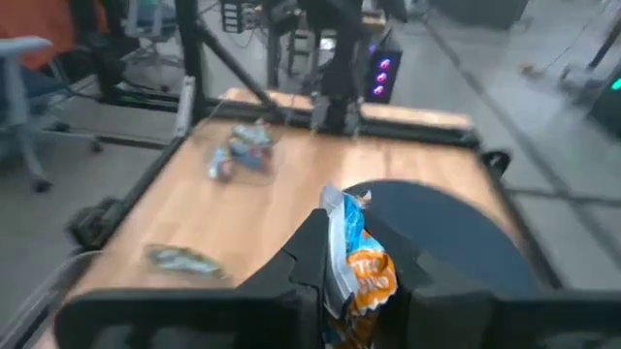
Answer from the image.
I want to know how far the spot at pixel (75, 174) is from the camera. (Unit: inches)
roughly 70.4 in
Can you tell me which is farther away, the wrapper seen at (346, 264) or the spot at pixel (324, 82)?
the spot at pixel (324, 82)
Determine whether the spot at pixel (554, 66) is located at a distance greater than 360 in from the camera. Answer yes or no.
no
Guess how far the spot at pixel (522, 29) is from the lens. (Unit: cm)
roughly 525.7 cm
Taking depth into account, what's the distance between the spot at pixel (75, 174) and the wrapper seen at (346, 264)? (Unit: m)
roughly 2.185 m
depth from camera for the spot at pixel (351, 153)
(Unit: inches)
roughly 29.9 in
